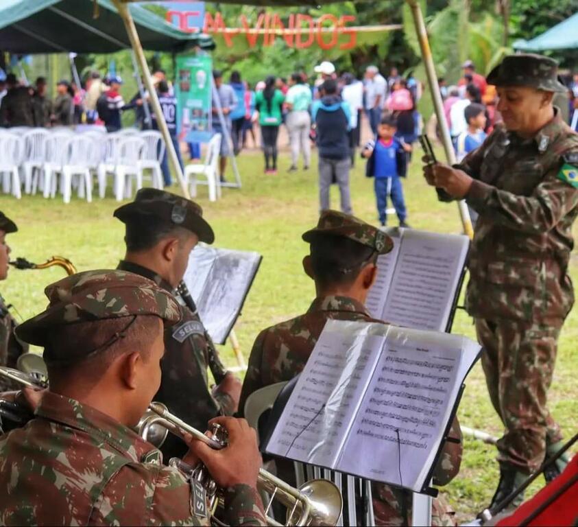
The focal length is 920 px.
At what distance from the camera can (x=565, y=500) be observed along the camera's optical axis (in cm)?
236

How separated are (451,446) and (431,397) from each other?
1.47ft

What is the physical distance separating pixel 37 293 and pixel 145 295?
673 centimetres

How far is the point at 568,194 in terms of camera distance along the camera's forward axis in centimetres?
407

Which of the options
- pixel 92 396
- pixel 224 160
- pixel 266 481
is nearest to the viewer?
pixel 92 396

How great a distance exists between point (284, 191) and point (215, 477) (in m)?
13.7

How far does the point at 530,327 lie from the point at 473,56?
71.5 ft

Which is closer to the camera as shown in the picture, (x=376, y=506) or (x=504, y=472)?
(x=376, y=506)

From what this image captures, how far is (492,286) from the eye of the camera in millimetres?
4289

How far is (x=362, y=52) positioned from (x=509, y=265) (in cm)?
2801

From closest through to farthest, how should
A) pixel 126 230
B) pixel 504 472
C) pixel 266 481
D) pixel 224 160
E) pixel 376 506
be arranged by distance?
pixel 266 481
pixel 376 506
pixel 126 230
pixel 504 472
pixel 224 160

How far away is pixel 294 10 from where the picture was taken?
31234 millimetres

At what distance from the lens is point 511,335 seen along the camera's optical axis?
428cm

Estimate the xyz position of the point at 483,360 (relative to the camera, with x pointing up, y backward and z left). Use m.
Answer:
(-0.47, -4.47, -0.95)

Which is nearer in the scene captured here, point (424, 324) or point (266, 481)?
point (266, 481)

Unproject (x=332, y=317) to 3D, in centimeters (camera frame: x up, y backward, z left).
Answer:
(-18, -316, -15)

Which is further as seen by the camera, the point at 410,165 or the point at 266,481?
the point at 410,165

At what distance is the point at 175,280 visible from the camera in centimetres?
351

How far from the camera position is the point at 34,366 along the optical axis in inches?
136

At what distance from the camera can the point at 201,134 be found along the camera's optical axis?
14.0 meters

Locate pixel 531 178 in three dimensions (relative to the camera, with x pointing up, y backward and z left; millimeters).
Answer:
(390, -4207, -1106)

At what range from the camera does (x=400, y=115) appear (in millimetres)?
17047

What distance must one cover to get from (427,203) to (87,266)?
6.42 meters
